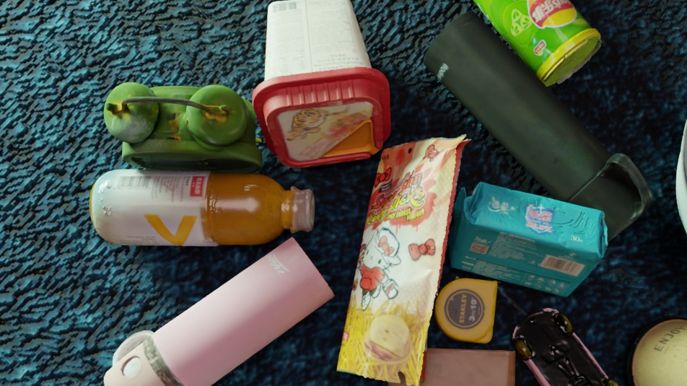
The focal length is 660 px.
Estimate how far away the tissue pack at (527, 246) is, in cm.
57.8
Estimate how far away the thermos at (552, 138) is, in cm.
60.5
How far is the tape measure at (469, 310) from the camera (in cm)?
59.9
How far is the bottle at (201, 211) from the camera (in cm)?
59.3
